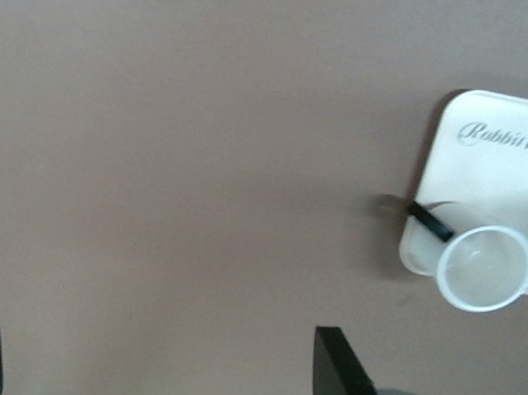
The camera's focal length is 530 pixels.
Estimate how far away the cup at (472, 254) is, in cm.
60.2
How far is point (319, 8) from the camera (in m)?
0.559
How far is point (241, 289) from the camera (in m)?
0.640
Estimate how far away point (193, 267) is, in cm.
63.4
